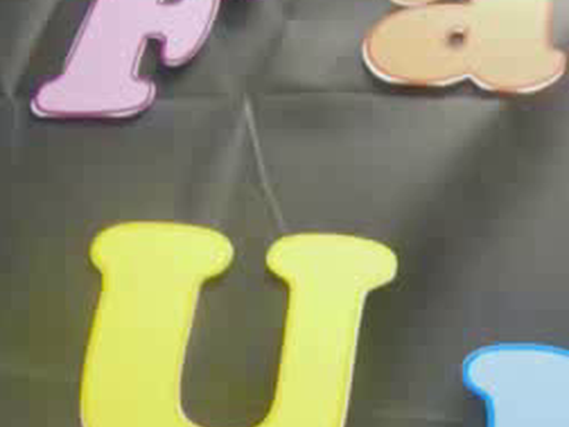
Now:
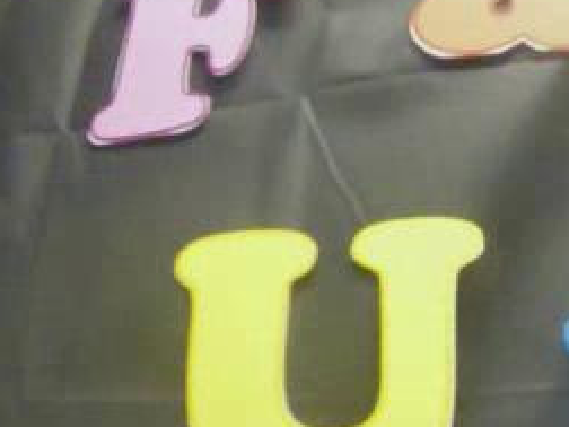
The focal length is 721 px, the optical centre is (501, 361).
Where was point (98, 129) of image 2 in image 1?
[42, 100]
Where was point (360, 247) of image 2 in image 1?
[276, 256]
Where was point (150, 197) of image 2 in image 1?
[79, 175]
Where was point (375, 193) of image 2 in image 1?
[299, 205]
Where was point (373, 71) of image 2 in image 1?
[320, 84]
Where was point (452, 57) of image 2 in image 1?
[397, 83]
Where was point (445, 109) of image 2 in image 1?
[381, 132]
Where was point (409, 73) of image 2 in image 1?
[354, 92]
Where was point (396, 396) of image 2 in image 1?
[289, 407]
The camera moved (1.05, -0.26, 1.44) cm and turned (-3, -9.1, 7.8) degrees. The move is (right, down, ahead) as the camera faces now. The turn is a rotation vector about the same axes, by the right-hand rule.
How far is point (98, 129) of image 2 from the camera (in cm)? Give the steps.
Same point in image 1: (42, 100)
Lens distortion: too large to triangulate
Depth ≈ 80.9 cm
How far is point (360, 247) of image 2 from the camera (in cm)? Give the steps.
Same point in image 1: (276, 256)
Lens distortion: too large to triangulate
Depth ≈ 76.0 cm
